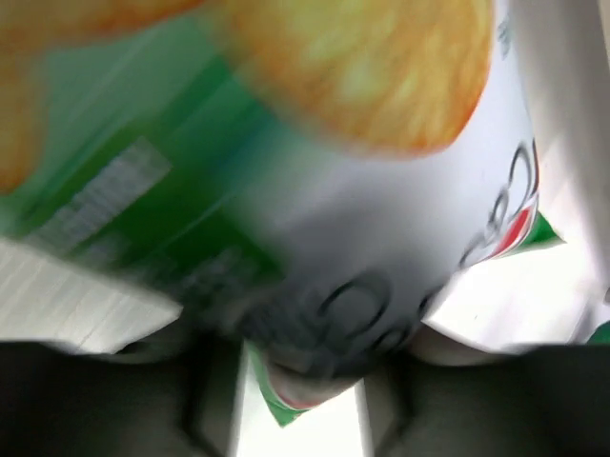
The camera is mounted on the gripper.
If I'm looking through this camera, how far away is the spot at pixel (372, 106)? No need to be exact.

Roughly 69 millimeters from the viewpoint.

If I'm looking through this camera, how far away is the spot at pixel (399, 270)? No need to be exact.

Roughly 80 millimeters from the viewpoint.

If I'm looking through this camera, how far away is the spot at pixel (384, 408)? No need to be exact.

Roughly 97 millimeters from the viewpoint.

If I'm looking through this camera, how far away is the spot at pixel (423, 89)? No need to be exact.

Roughly 71 millimeters from the viewpoint.

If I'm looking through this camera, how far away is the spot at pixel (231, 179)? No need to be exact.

Roughly 66 millimeters from the viewpoint.

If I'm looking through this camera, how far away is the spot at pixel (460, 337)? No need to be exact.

Roughly 296 millimeters from the viewpoint.

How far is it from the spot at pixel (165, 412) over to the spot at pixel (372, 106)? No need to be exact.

66 millimeters or so.

